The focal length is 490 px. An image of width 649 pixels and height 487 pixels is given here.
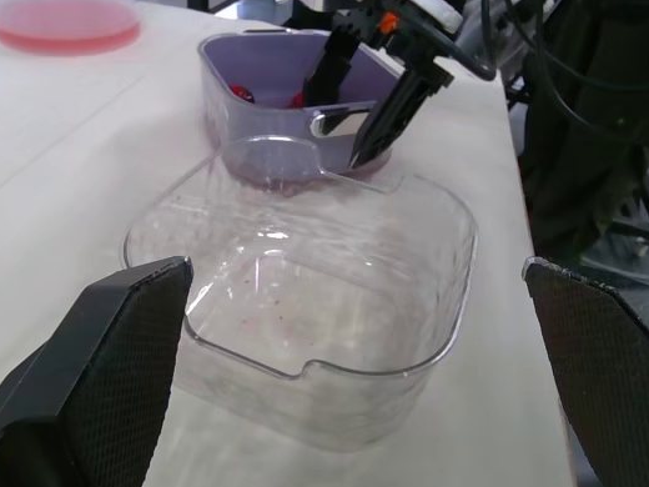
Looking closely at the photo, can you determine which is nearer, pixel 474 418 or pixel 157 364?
pixel 157 364

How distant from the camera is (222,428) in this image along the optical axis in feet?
0.758

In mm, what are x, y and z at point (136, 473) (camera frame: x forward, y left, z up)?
(73, 28, -34)

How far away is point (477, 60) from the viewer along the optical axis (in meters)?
0.311

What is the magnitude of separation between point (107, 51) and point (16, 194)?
0.979 ft

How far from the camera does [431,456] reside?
23.5 centimetres

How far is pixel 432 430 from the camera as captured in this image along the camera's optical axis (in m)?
0.245

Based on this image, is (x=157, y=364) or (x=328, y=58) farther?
(x=328, y=58)

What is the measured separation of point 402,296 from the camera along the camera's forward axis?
1.037ft

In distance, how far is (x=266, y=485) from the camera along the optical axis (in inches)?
8.43

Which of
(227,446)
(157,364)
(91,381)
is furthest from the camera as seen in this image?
(227,446)

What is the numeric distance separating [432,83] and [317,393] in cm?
20.7

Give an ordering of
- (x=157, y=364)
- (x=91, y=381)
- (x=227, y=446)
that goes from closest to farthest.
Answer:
(x=91, y=381) < (x=157, y=364) < (x=227, y=446)

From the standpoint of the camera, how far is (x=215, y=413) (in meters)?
0.236

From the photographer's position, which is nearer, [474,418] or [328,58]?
[474,418]

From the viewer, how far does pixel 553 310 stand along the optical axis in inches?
3.61

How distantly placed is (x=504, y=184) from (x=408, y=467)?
29.5cm

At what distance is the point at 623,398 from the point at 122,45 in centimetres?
65.3

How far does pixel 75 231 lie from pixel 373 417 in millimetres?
225

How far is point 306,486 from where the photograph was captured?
0.216 meters

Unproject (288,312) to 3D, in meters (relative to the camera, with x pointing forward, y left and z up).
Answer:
(0.294, 0.021, -0.041)

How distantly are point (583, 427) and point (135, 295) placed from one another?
7.5 centimetres

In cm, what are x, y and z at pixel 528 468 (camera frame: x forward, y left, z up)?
(23.7, -9.8, -10.8)
